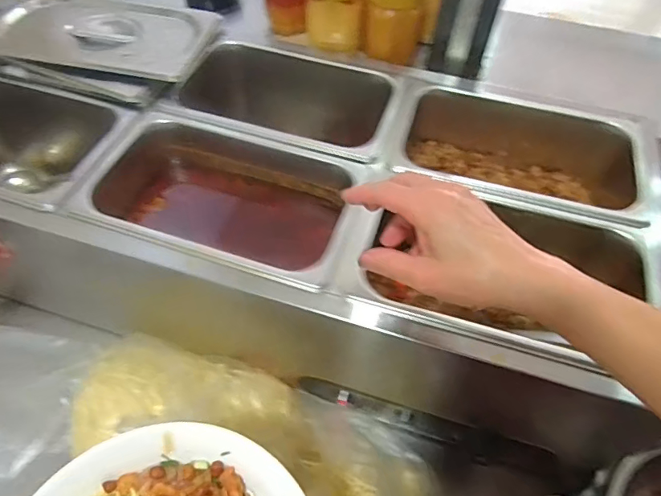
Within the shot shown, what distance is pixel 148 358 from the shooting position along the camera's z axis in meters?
0.539

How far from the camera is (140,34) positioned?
1.961 ft

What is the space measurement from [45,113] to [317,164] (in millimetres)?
400

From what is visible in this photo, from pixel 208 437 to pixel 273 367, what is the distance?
0.707 feet

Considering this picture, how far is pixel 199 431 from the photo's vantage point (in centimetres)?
33.4

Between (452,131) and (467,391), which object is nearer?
(467,391)

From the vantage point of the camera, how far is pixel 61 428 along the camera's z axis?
547 millimetres

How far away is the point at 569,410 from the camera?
0.532 metres

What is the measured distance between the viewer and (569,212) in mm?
463

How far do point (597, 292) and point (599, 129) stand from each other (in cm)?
34.8

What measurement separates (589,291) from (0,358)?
1.916 ft

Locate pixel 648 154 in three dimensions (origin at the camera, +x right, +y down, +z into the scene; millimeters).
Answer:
(332, -98, 512)

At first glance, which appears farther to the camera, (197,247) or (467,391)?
(467,391)

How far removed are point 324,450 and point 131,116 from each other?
1.339 feet

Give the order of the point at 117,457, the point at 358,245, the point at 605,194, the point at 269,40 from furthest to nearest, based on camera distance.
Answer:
the point at 269,40 → the point at 605,194 → the point at 358,245 → the point at 117,457

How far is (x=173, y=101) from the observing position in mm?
549

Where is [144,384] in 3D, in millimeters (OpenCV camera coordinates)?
(-200, 146, 526)

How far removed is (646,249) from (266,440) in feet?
1.306

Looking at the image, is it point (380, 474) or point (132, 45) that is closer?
point (380, 474)

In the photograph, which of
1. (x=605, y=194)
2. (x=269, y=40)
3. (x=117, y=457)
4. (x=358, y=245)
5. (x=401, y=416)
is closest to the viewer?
(x=117, y=457)

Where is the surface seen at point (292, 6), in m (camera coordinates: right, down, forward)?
(-0.051, -0.326, 0.656)

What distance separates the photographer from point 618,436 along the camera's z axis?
1.673ft

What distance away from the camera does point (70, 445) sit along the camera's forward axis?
1.740 feet
